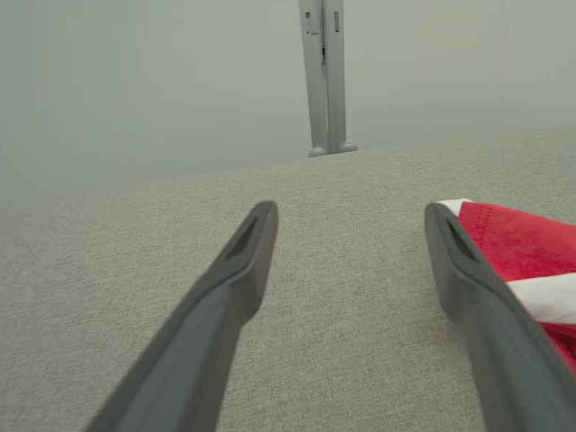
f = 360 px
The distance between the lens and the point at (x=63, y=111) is 0.655 m.
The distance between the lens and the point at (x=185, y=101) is 0.670 m.
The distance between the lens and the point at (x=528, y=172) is 0.340 m.
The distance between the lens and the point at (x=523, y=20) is 0.651 m.
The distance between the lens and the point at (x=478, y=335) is 0.072 m.
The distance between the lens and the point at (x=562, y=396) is 0.052 m.
